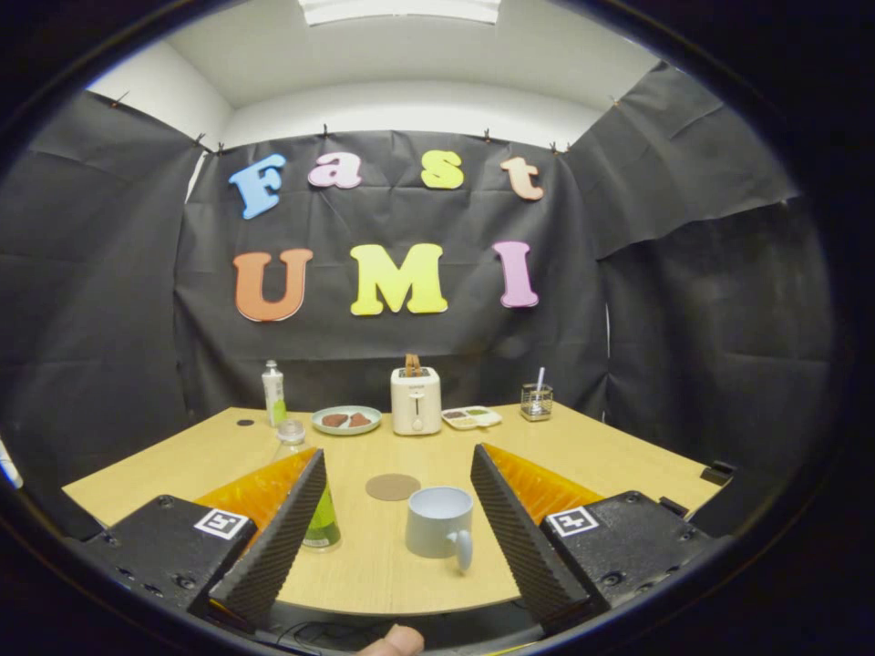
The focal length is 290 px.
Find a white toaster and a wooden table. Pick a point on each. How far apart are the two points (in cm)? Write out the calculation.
White toaster: pixel (415, 400), depth ≈ 70.9 cm
Wooden table: pixel (629, 455), depth ≈ 39.7 cm
Gap in the image plane ≈ 43.0 cm
Depth gap = 70.9 - 39.7 = 31.2 cm
Distance = sqrt(gap in the image plane^2 + depth gap^2) = sqrt(43.0^2 + 31.2^2) = 53.1 cm
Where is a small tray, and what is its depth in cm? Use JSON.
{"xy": [472, 416], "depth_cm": 79.4}
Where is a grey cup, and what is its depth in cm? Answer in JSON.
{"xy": [438, 521], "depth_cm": 24.6}
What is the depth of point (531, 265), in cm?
106.2
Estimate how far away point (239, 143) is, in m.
1.02
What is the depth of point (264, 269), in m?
1.01
